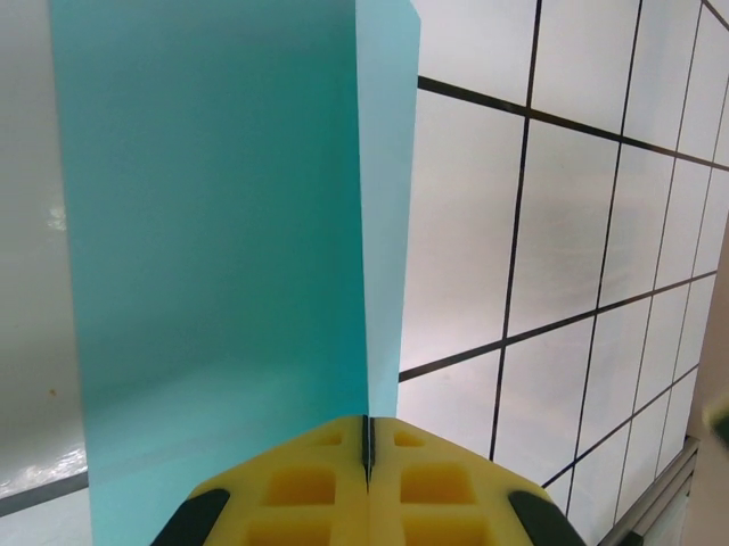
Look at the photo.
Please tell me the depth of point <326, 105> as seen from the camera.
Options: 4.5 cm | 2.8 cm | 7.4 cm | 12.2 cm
12.2 cm

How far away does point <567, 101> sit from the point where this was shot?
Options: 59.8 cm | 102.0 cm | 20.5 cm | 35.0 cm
20.5 cm

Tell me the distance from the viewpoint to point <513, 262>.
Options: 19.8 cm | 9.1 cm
19.8 cm

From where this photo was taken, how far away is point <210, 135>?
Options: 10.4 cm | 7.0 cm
10.4 cm

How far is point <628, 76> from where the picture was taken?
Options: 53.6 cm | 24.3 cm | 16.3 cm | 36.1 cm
24.3 cm

